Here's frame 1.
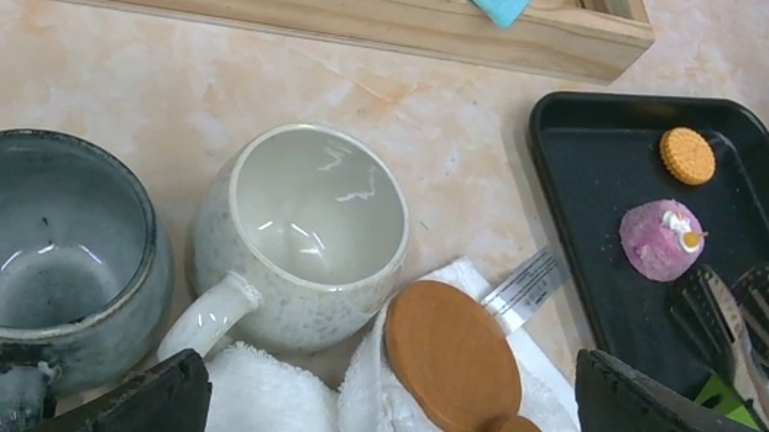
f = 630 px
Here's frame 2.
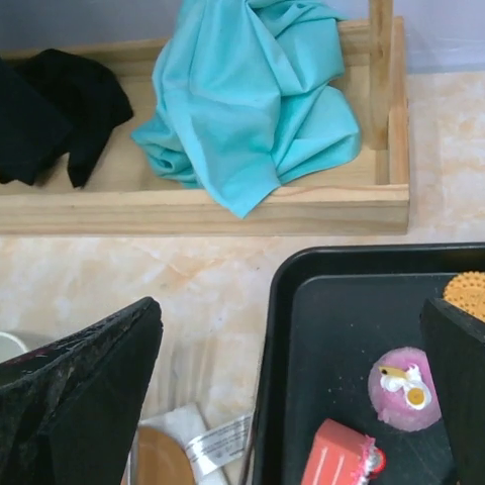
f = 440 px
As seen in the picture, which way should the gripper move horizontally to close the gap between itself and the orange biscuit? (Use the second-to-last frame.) right
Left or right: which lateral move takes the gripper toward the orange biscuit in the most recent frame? right
